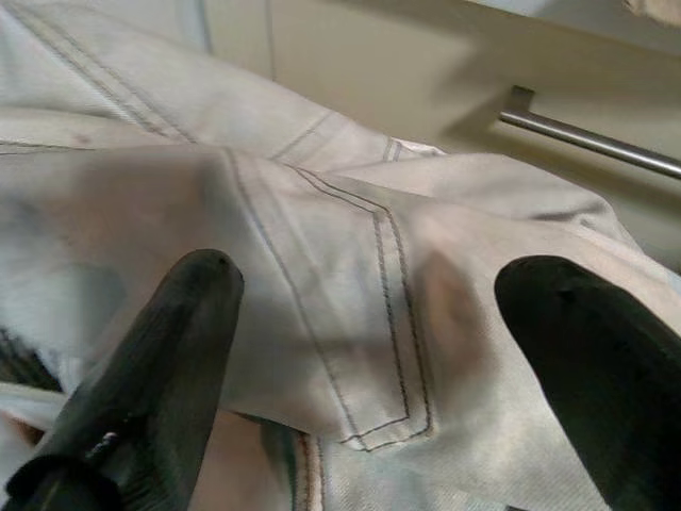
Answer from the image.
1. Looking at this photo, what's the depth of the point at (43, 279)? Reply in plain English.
0.116 meters, roughly.
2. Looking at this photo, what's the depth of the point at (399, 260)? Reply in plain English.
0.131 meters, roughly.
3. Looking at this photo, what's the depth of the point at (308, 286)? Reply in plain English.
0.123 meters, roughly.
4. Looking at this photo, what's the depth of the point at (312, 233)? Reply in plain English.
0.128 meters, roughly.
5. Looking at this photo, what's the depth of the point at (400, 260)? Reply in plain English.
0.131 meters, roughly.
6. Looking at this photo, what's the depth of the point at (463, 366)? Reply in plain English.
0.115 meters, roughly.
